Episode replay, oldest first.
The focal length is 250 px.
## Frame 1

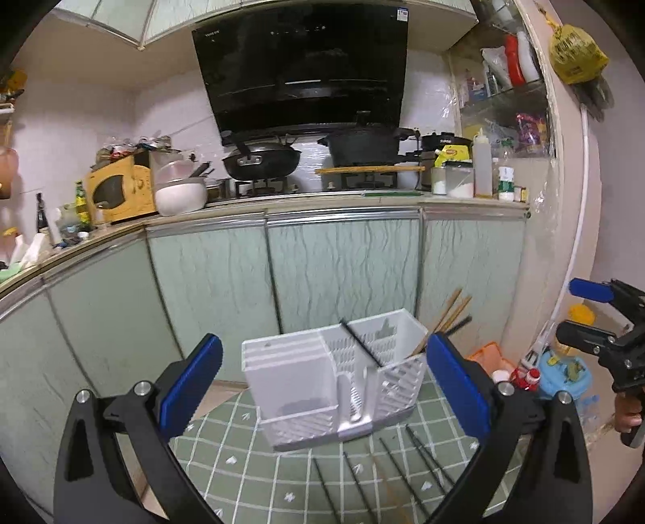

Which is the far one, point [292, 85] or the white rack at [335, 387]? point [292, 85]
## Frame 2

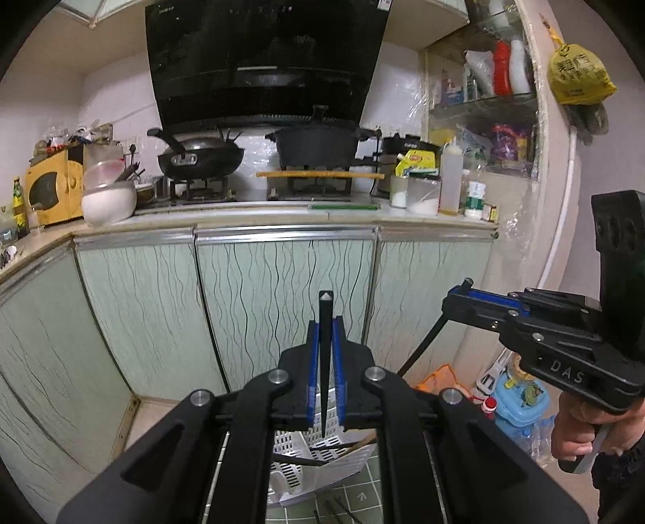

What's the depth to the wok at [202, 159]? 24.8 in
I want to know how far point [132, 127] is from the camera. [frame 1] 40.4 in
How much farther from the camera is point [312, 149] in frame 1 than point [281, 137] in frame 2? 15.6 in
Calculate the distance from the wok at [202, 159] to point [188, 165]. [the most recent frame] 1.8 in
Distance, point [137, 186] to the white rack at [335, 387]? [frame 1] 42.6 in
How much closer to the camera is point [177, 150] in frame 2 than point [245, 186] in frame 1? 16.3 in
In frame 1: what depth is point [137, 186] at 31.5 in
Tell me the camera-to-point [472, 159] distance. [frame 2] 25.7 in
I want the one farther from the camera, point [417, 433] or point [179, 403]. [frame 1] point [417, 433]
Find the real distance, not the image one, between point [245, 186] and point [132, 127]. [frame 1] 41.0 in
